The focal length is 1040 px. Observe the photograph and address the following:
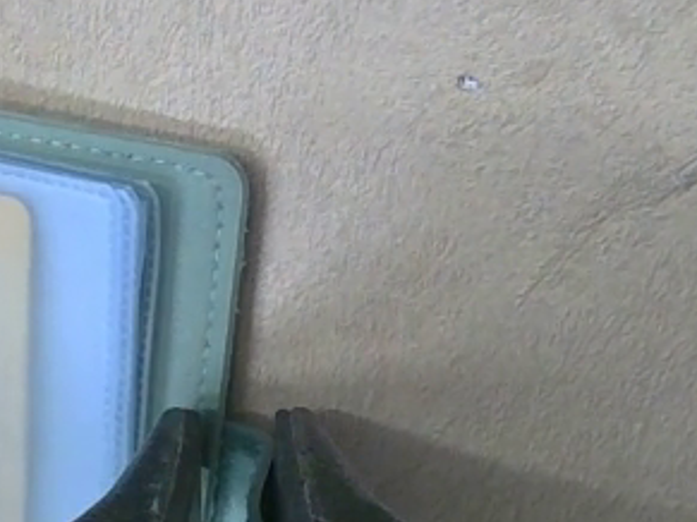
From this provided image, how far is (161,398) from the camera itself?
0.149 meters

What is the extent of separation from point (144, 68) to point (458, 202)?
0.046 meters

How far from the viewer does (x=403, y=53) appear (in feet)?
0.426

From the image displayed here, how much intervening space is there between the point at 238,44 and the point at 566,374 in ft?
0.197

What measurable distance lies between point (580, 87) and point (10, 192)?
77 mm

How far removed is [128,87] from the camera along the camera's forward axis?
14.1 cm

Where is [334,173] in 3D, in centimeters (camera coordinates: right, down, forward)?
(-0.2, -1.1, 13.7)

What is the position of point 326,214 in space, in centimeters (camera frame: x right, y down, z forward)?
(-0.3, -0.6, 13.9)

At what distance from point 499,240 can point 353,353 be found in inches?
1.02

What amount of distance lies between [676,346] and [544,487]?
27 millimetres

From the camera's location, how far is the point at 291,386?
5.84 inches

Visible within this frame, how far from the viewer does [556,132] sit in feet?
0.419

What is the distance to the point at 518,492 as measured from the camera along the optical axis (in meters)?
0.144

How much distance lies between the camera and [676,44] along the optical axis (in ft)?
0.399

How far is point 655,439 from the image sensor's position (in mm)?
136

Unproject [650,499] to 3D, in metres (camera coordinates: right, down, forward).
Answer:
(0.039, 0.031, 0.139)

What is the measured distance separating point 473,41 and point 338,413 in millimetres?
54

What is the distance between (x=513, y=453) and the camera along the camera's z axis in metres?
0.142
